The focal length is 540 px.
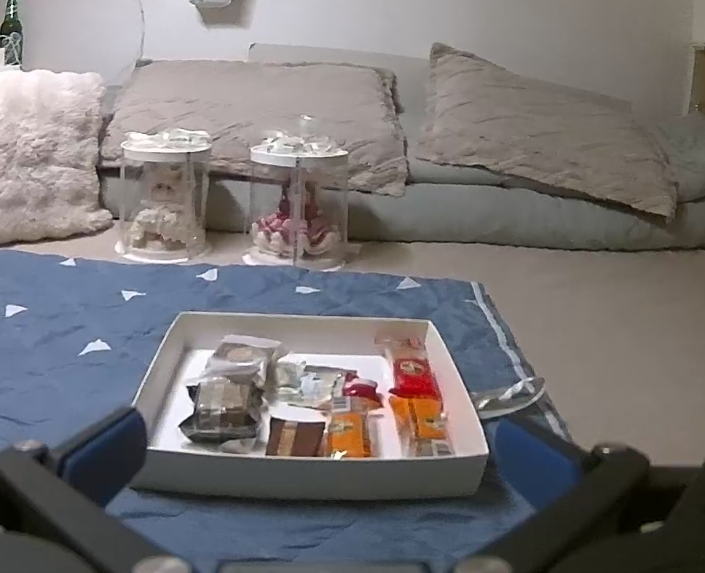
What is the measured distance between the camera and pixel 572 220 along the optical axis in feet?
3.973

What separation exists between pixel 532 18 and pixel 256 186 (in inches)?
38.74

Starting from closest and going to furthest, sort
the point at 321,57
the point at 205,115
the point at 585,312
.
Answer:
the point at 585,312
the point at 205,115
the point at 321,57

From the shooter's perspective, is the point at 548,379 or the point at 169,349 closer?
the point at 169,349

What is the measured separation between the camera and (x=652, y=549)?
5.5 cm

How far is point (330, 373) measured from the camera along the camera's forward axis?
0.607 metres

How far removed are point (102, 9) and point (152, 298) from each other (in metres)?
1.021

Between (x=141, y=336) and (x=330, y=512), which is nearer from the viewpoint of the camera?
(x=330, y=512)

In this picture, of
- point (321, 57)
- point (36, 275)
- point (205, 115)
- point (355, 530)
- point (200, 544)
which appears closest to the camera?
point (200, 544)

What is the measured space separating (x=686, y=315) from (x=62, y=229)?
48.68 inches

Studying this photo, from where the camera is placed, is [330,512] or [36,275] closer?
[330,512]

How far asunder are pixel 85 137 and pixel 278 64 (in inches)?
22.43

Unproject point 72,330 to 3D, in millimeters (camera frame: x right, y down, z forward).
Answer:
(-378, 59, 662)

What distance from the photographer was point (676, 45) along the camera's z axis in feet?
4.614

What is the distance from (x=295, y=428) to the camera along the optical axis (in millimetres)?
508

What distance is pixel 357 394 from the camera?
0.573 metres

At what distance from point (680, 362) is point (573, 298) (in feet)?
0.851

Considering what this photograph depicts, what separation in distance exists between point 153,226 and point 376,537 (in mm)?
758

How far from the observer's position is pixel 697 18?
1351mm

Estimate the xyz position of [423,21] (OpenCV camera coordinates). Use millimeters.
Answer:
(204, -733, 1367)

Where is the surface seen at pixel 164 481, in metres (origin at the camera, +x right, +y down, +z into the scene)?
(-0.157, 0.164, 0.415)

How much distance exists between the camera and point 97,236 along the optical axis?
3.410ft

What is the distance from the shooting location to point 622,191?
119.5cm
